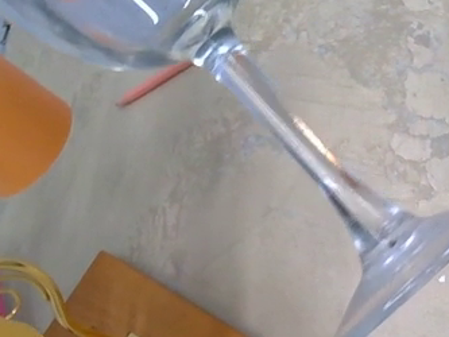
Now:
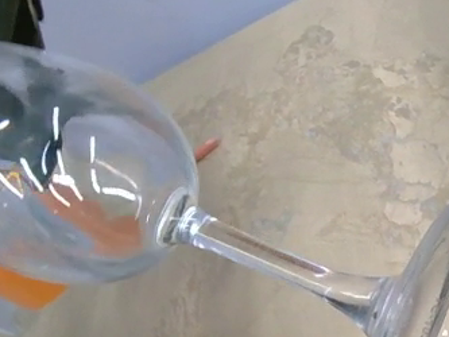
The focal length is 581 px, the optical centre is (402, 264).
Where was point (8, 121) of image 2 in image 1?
out of view
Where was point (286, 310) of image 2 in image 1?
[274, 235]
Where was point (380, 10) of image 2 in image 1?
out of view
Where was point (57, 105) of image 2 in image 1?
out of view
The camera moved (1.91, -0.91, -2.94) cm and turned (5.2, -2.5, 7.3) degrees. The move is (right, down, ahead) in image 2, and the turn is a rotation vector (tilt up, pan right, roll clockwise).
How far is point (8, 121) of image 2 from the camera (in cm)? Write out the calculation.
Match in image 1: out of view, so can't triangulate
Depth by eye ≈ 15.7 cm
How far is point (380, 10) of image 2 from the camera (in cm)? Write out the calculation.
Match in image 1: out of view, so can't triangulate
Depth by eye ≈ 68.8 cm
